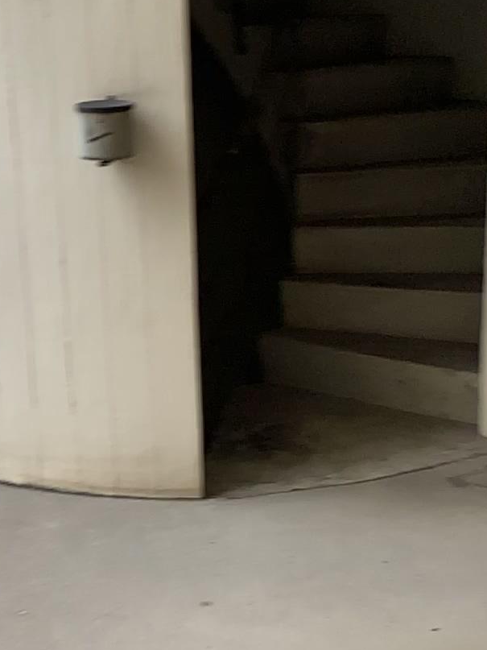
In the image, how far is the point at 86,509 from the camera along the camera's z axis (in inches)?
144

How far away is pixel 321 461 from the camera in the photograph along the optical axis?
4.05 metres

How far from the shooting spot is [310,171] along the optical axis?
16.3ft

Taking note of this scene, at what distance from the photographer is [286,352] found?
15.7 feet

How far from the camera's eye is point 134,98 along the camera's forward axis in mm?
3438

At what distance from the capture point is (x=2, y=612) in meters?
3.05

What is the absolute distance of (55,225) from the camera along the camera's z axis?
3.58 meters
